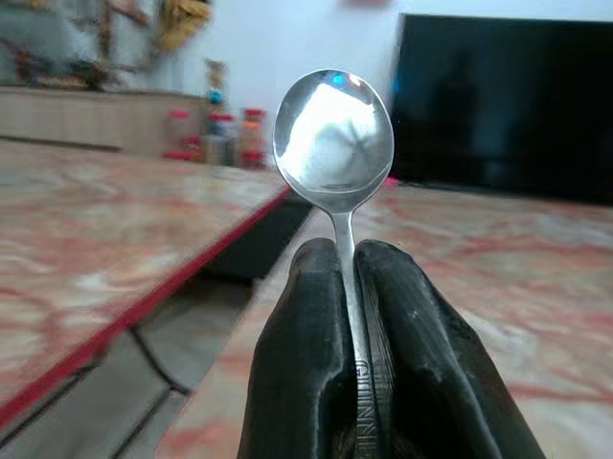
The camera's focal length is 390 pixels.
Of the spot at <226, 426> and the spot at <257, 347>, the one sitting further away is the spot at <226, 426>.
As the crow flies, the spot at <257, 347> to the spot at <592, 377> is 0.340 m.
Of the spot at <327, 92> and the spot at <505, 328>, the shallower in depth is the spot at <327, 92>.
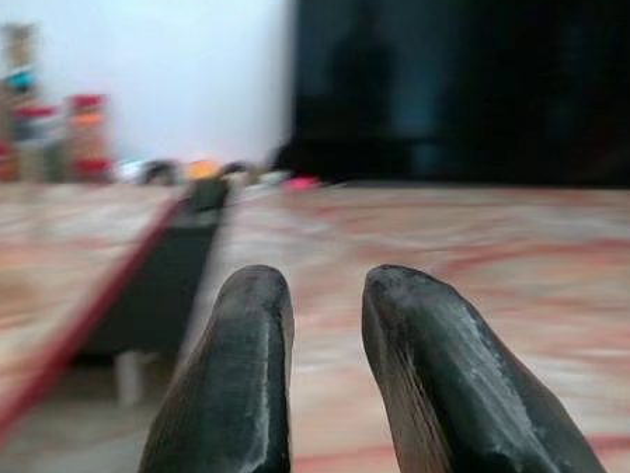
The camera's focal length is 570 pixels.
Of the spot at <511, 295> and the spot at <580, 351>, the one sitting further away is the spot at <511, 295>.
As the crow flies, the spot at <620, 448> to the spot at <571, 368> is 0.077 m.
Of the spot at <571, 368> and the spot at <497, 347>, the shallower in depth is the spot at <497, 347>.
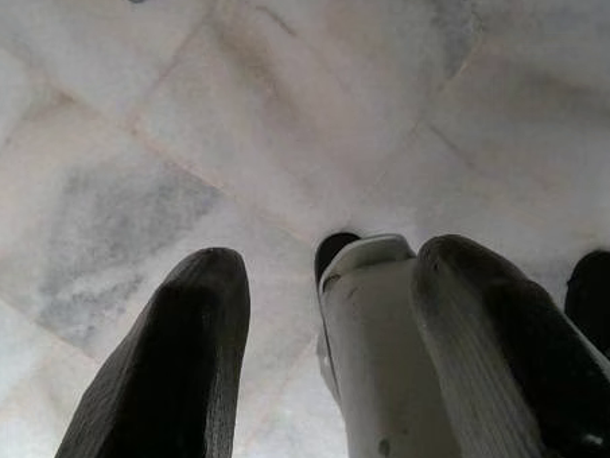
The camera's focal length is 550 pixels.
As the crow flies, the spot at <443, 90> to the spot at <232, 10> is 0.264 m.
